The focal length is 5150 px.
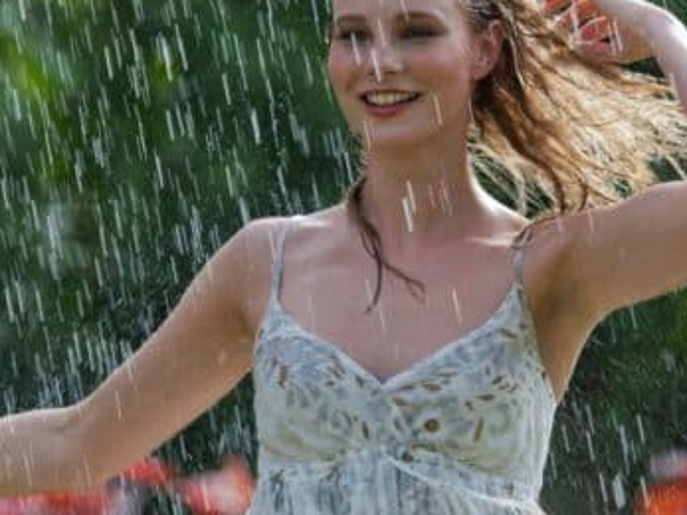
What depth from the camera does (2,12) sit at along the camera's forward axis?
1576 centimetres

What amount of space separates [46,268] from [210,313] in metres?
9.12

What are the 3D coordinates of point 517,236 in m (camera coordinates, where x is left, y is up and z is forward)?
(-0.21, 0.02, 6.20)

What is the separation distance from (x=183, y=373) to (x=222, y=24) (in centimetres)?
872

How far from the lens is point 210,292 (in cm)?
658

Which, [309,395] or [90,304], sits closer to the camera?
[309,395]

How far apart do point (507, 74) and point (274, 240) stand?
14.3 inches

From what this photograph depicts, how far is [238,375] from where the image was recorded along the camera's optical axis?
669 cm

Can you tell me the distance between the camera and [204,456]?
597 inches

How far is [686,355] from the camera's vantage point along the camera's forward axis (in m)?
14.6

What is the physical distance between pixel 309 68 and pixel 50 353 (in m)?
1.40

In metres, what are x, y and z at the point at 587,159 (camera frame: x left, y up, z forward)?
(-0.31, 0.12, 6.56)

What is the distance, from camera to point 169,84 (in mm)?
15384

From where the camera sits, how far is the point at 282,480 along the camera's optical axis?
615cm

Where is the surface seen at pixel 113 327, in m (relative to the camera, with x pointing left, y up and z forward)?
(0.69, -0.21, 15.57)

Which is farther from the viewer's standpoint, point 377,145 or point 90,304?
point 90,304

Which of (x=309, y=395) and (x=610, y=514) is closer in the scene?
(x=309, y=395)

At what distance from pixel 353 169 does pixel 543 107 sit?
8.32 m

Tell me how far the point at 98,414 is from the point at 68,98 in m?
9.03

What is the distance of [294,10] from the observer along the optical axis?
15.2m

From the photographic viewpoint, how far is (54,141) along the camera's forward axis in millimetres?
15587
